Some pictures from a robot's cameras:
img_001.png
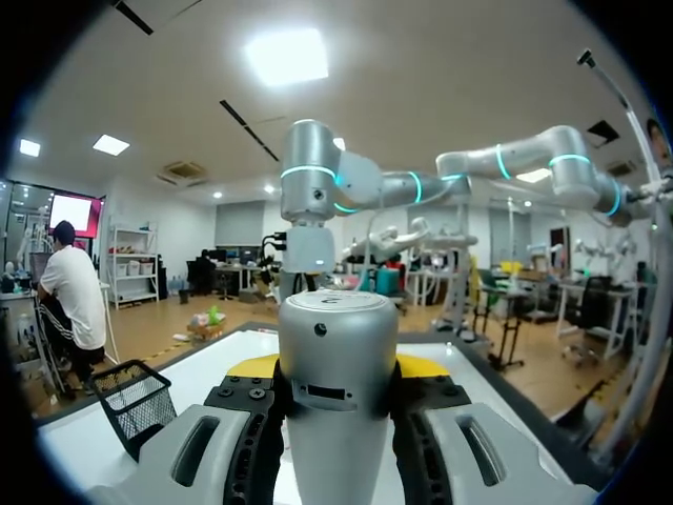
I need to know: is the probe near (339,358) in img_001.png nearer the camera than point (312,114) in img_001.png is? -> Yes.
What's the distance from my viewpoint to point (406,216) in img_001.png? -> About 4.87 metres.
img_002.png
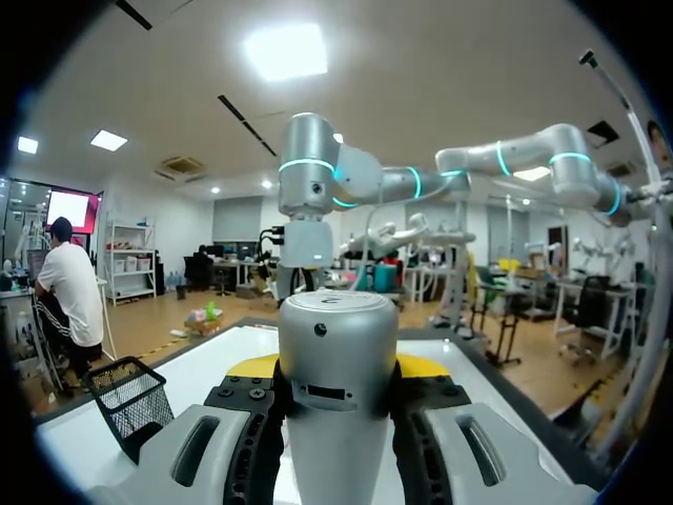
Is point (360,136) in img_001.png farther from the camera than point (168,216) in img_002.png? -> No.
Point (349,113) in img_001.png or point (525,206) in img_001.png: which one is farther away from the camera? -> Point (525,206) in img_001.png.
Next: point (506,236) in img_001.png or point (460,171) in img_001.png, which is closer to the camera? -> Point (460,171) in img_001.png.
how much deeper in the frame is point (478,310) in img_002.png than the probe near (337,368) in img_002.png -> About 2.09 metres.
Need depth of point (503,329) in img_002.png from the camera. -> About 1.52 metres.
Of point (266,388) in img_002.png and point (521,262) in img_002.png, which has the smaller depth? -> Point (266,388) in img_002.png.
